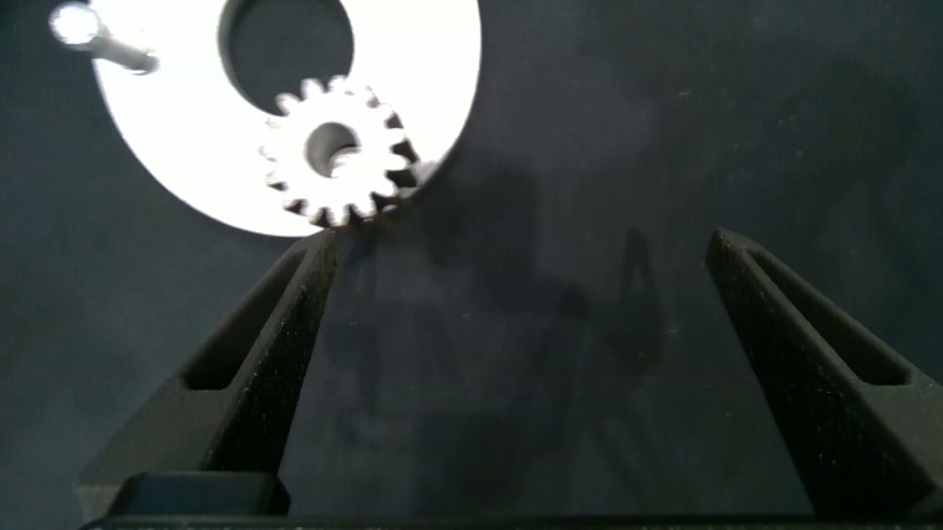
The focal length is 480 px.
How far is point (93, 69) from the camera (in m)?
0.179
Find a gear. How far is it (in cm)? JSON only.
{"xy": [332, 156], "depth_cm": 16.0}
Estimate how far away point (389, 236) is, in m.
0.187
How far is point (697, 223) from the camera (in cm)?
18.5
